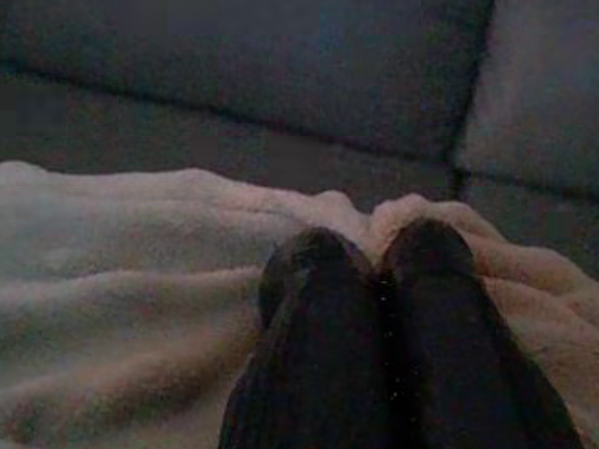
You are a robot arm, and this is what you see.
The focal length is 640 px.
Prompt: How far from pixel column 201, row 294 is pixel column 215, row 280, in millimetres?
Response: 3

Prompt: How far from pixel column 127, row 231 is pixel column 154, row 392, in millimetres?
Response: 38

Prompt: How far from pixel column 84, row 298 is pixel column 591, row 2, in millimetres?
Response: 603

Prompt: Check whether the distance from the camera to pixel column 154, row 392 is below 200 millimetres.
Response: Yes.

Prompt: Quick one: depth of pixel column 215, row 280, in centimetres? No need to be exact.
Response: 11

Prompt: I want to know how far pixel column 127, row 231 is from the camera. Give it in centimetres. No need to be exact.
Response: 12

